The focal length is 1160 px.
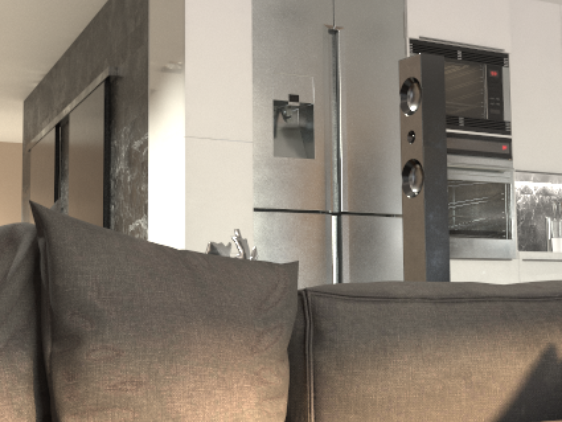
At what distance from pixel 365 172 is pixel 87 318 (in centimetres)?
404

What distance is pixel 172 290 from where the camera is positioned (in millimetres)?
1749

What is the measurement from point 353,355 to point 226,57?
3.45m

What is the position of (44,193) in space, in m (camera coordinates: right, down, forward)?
(-1.62, -0.12, 8.36)

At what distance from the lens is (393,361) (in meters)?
2.05

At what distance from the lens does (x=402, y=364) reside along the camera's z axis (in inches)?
80.8

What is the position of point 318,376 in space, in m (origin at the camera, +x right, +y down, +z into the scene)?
(0.07, 0.29, 2.06)

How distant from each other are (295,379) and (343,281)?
345 cm

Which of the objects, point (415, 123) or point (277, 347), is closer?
point (277, 347)

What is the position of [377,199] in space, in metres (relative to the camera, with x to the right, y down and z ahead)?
(0.47, -0.06, 5.67)

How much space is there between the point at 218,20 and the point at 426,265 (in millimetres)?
2849

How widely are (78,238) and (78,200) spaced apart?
5543mm

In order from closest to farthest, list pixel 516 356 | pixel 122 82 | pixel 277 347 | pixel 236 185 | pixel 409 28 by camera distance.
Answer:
pixel 277 347 → pixel 516 356 → pixel 236 185 → pixel 409 28 → pixel 122 82

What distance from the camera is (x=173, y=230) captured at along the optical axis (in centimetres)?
533

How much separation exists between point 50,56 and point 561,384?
651 centimetres

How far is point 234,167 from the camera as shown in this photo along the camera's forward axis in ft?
17.4

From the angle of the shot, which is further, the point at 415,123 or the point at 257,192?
the point at 257,192

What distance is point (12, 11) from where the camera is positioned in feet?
23.1

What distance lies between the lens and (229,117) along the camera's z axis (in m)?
5.33

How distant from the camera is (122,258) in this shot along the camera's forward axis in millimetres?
1736

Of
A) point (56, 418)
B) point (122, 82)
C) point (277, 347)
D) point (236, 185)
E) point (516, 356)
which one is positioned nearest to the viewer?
point (56, 418)

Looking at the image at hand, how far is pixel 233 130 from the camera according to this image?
533cm

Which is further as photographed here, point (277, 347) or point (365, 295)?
point (365, 295)
